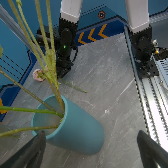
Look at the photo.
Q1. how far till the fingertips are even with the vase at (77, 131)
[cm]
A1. ~5.3 centimetres

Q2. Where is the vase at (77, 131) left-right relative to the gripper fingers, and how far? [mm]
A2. 25 millimetres left

